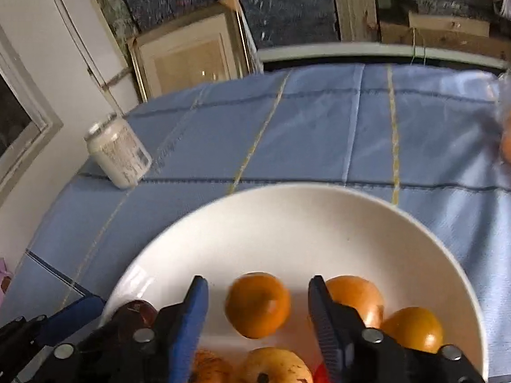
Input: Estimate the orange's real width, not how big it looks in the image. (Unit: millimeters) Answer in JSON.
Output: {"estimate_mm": 39}
